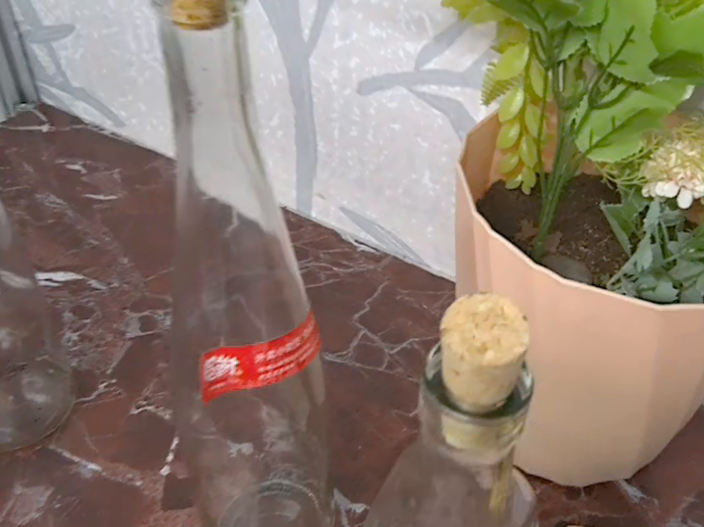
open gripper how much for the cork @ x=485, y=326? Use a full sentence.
The cork @ x=485, y=326 is approximately 2.0 centimetres in width.

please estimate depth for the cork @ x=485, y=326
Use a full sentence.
The cork @ x=485, y=326 sits 16.7 centimetres from the camera.

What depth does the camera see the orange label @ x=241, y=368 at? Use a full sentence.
Seen from the camera, the orange label @ x=241, y=368 lies at a depth of 27.4 centimetres.

